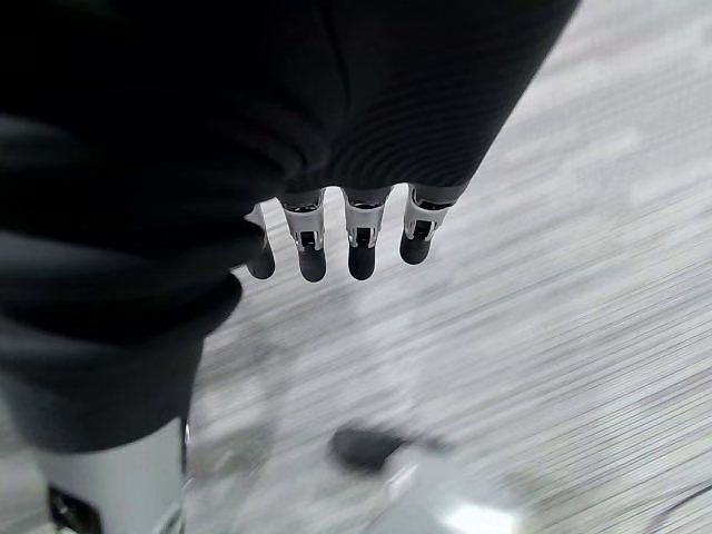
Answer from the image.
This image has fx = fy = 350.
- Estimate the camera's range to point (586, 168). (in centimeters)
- Around 62.9 centimeters.
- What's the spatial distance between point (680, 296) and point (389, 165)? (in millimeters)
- My estimate is 708 millimeters.
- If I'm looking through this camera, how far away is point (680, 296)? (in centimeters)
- Around 55.8 centimeters.
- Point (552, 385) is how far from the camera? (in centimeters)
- Roughly 56.3 centimeters.
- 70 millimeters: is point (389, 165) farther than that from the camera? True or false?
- True
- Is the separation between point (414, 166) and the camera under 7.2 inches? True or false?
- True
